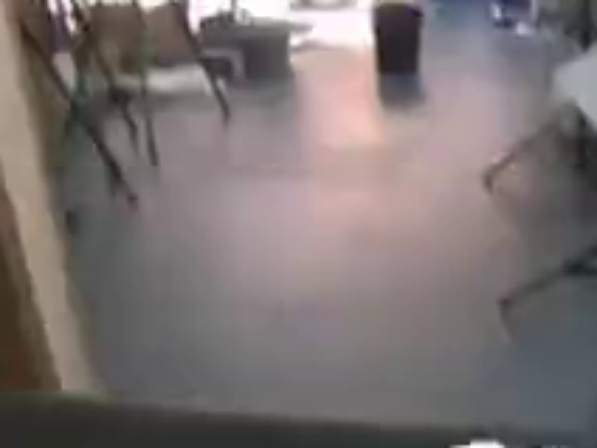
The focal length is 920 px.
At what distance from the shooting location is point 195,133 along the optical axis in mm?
4242

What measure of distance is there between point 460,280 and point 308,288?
0.419m

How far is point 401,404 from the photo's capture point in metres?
1.931

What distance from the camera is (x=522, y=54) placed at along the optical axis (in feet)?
17.725

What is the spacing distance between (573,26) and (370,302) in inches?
168.18

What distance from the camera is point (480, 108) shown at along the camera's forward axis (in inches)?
168.95

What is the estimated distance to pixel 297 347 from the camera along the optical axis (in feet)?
7.311

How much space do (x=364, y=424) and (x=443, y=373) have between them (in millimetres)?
1697

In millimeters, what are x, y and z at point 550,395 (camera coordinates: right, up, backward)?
(537, -365, -1886)

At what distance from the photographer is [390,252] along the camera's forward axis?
2733 mm

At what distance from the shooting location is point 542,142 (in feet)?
12.017

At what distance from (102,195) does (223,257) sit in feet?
2.824

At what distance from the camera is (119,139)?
415.7 centimetres

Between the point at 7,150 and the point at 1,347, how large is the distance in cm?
31.5

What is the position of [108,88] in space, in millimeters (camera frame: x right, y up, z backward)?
(-887, 639, -4614)

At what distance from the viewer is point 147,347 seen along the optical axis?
2317 mm

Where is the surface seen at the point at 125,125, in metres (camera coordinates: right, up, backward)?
(-0.754, 0.434, -4.295)
